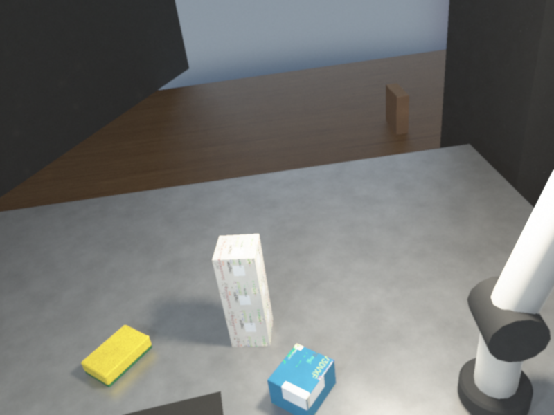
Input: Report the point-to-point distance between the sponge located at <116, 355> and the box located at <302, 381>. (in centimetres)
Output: 34.1cm
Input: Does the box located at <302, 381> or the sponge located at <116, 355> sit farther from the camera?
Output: The sponge
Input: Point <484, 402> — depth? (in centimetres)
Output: 70.7cm
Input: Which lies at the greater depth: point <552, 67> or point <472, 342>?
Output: Point <552, 67>
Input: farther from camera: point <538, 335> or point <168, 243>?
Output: Point <168, 243>
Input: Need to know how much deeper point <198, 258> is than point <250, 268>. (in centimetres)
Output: 33.9cm
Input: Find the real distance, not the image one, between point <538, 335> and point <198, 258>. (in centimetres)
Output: 71.9cm
